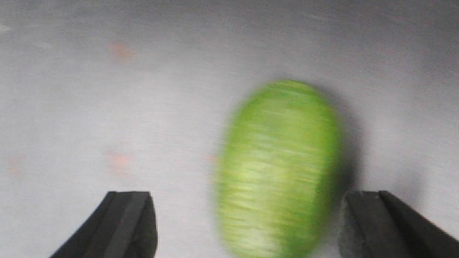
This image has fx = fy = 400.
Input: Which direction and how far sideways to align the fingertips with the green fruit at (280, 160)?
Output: Right by 1.3 centimeters
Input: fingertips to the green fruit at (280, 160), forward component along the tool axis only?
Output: 2.7 centimeters
